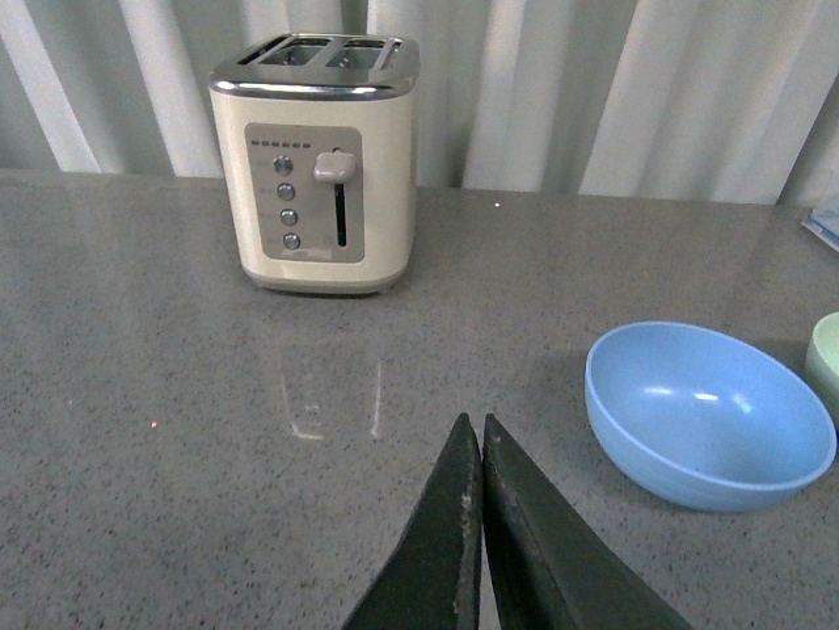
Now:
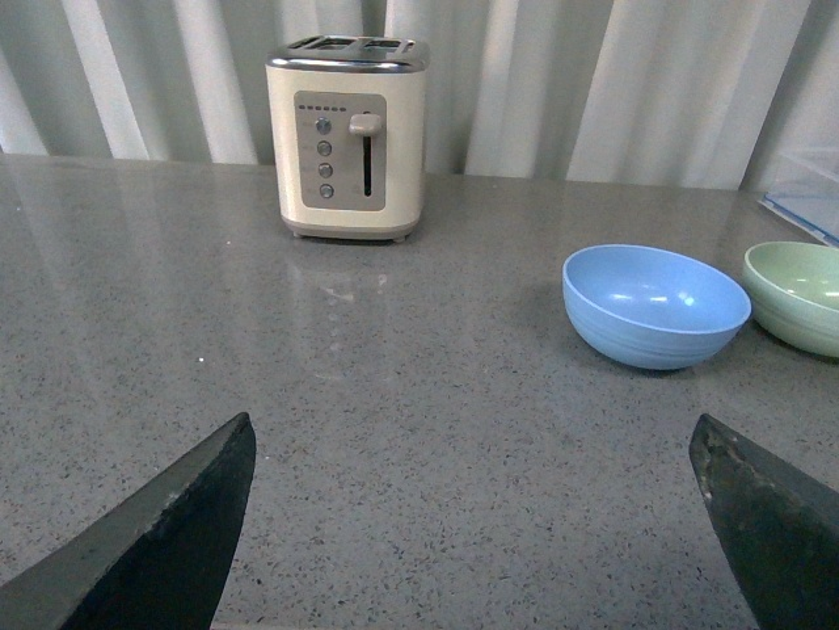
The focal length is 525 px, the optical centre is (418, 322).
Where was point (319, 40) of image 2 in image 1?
[285, 40]
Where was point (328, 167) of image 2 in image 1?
[292, 213]
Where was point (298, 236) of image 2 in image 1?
[261, 288]
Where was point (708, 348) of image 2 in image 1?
[781, 498]
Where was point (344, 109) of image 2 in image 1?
[308, 145]
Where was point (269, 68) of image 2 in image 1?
[214, 94]
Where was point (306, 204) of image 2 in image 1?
[268, 255]
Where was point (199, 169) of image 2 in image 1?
[156, 186]
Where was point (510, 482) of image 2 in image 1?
out of view
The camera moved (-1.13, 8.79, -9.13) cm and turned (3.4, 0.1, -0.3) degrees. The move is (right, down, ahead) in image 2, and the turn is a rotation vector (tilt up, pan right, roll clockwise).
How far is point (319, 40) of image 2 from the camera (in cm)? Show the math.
In image 1: (285, 40)
Lens distortion: small
Corrected for the turn = (285, 40) rotated by (-3.4, -0.1, 0.3) degrees = (289, 78)
Shift in y = 78 − 40 = 38 px
Pixels from centre = 78 − 322 = -244 px
Depth = (focal length × move down − pixels from centre × move ahead) / shift = (525 × 8.79 − (-244) × (-9.13)) / 38 = (4614.75 − 2227.72) / 38 = 2387.03 / 38 = 62.8 cm
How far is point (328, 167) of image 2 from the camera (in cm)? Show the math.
In image 1: (292, 213)
Lens distortion: small
Corrected for the turn = (292, 213) rotated by (-3.4, -0.1, 0.3) degrees = (293, 244)
Shift in y = 244 − 167 = 77 px
Pixels from centre = 244 − 322 = -78 px
Depth = (focal length × move down − pixels from centre × move ahead) / shift = (525 × 8.79 − (-78) × (-9.13)) / 77 = (4614.75 − 712.14) / 77 = 3902.61 / 77 = 50.7 cm
